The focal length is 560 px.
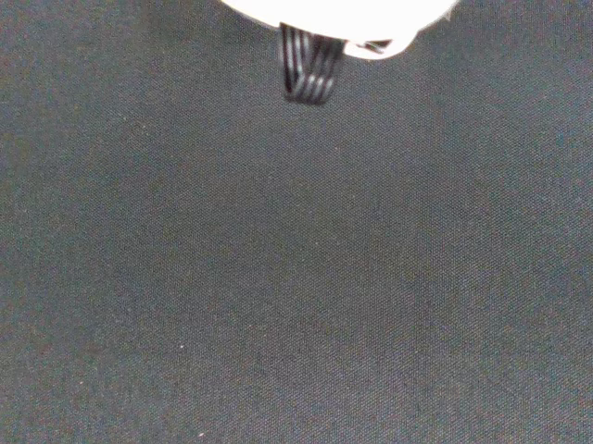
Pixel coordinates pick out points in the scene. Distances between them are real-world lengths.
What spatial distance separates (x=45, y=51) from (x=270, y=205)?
11.0 centimetres

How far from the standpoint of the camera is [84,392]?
0.671 feet

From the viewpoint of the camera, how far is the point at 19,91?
0.224 meters

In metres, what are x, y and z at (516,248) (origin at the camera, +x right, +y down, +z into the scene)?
(0.078, 0.009, 0.205)

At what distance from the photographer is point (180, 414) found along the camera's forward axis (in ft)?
0.661

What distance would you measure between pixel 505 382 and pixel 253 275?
96 millimetres

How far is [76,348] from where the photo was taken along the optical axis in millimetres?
207

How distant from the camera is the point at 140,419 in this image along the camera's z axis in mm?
202

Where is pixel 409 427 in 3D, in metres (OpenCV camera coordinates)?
(0.038, 0.071, 0.197)

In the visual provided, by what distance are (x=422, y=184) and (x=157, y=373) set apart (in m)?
0.119

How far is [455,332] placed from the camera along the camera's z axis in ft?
0.660

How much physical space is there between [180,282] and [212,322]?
0.019 metres

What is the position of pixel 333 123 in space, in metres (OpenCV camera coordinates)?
(0.013, -0.038, 0.216)

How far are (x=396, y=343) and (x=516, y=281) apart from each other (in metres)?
0.048

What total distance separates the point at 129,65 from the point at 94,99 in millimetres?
19

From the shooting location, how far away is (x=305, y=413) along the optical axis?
0.654ft

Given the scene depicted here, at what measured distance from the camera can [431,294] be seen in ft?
0.669

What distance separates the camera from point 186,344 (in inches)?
8.09
